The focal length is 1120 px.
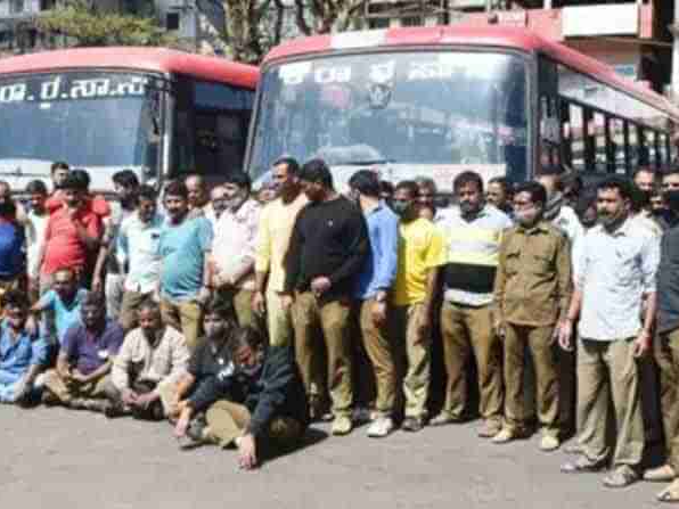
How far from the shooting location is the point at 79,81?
12.2 m

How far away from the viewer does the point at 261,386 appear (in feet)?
25.0

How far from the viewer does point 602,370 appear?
6.86m

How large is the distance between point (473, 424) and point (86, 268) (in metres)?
3.71

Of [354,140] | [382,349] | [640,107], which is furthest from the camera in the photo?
[640,107]

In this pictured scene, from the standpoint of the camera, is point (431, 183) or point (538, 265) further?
point (431, 183)

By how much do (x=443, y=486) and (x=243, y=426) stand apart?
1515 millimetres

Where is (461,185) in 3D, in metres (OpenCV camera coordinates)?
(0.86, -0.49, 7.88)

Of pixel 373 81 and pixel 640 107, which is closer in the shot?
pixel 373 81

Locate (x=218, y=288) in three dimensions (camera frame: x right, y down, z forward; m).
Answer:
(-0.94, 0.27, 8.69)

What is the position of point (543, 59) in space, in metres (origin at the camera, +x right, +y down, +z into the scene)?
(1.74, -1.66, 9.55)

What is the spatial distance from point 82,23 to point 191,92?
109ft

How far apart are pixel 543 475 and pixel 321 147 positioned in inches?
156

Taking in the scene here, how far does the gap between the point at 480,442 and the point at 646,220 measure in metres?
1.98

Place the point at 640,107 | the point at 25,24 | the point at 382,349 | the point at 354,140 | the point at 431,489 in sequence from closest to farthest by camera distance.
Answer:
1. the point at 431,489
2. the point at 382,349
3. the point at 354,140
4. the point at 640,107
5. the point at 25,24

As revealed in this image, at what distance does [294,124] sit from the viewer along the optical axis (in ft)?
33.0

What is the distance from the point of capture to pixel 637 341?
6.59 metres

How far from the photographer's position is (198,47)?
5031 cm

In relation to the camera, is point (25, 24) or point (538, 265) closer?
point (538, 265)

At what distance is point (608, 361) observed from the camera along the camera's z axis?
674 cm

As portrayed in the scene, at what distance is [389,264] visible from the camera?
309 inches

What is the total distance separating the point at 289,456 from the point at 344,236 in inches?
60.4

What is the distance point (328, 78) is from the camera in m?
10.0
